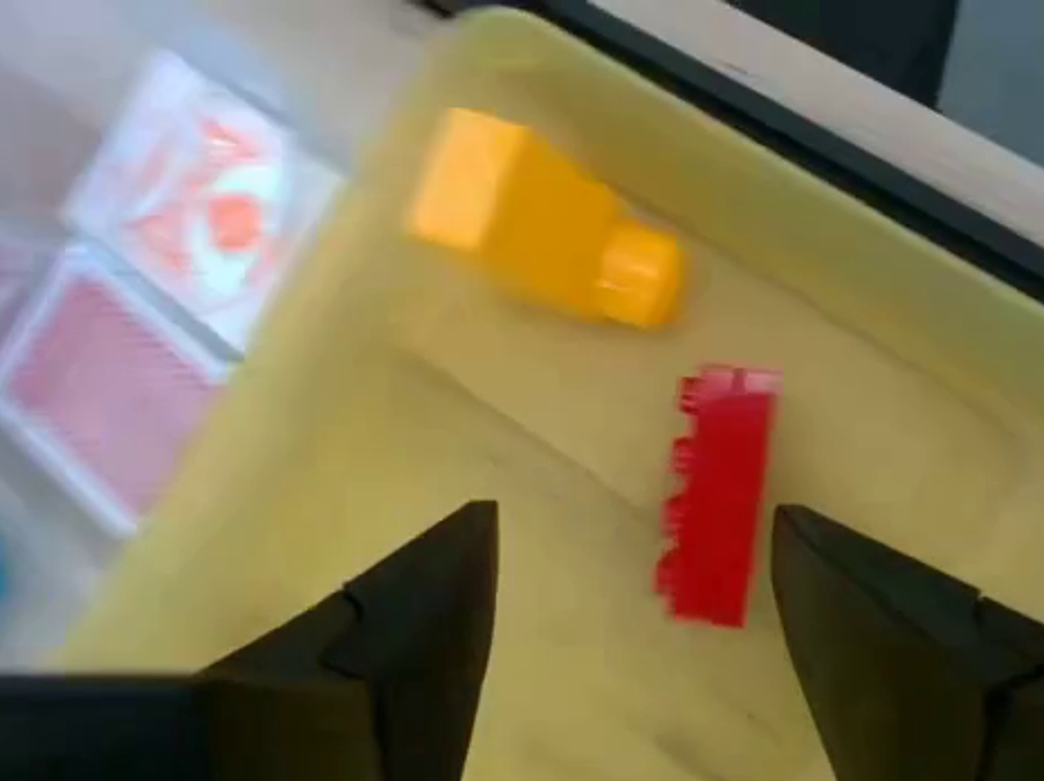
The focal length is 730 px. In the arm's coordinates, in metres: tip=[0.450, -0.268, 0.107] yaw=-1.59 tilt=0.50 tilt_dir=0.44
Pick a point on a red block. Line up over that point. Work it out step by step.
Red block: pixel (717, 494)
Spot straight below the gripper: (681, 508)
Gap right in the image ≈ 0.009 m
Gap up in the image ≈ 0.004 m
Image right, in the arm's axes = (cos(yaw), sin(yaw)) = (cos(-1.59), sin(-1.59)) = (-0.019, -1.000)
Image up, in the arm's axes = (-sin(yaw), cos(yaw)) = (1.000, -0.019)
Move = gap right × image right + gap up × image up = 0.009 × (-0.019, -1.000) + 0.004 × (1.000, -0.019) = (0.004, -0.009) m
Target = tip + move = (0.450, -0.268) + (0.004, -0.009) = (0.454, -0.277) m
Length of the move = √(0.004² + (-0.009)²) = 0.010 m
Lined up already (within 0.02 m)? 0.010 < 0.02, so yes
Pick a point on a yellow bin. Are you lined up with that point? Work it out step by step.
Yellow bin: pixel (1018, 427)
Spot straight below the gripper: (681, 508)
Gap right in the image ≈ 0.085 m
Gap up in the image ≈ 0.021 m
Image right, in the arm's axes = (cos(yaw), sin(yaw)) = (cos(-1.59), sin(-1.59)) = (-0.019, -1.000)
Image up, in the arm's axes = (-sin(yaw), cos(yaw)) = (1.000, -0.019)
Move = gap right × image right + gap up × image up = 0.085 × (-0.019, -1.000) + 0.021 × (1.000, -0.019) = (0.019, -0.085) m
Target = tip + move = (0.450, -0.268) + (0.019, -0.085) = (0.469, -0.353) m
Length of the move = √(0.019² + (-0.085)²) = 0.087 m
Lined up (within 0.02 m)? 0.087 ≥ 0.02, so no
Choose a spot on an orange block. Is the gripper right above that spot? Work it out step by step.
Orange block: pixel (539, 221)
Spot straight below the gripper: (681, 508)
Gap right in the image ≈ -0.030 m
Gap up in the image ≈ 0.068 m
Image right, in the arm's axes = (cos(yaw), sin(yaw)) = (cos(-1.59), sin(-1.59)) = (-0.019, -1.000)
Image up, in the arm's axes = (-sin(yaw), cos(yaw)) = (1.000, -0.019)
Move = gap right × image right + gap up × image up = -0.030 × (-0.019, -1.000) + 0.068 × (1.000, -0.019) = (0.069, 0.029) m
Target = tip + move = (0.450, -0.268) + (0.069, 0.029) = (0.519, -0.239) m
Length of the move = √(0.069² + 0.029²) = 0.075 m
Lined up (within 0.02 m)? 0.075 ≥ 0.02, so no
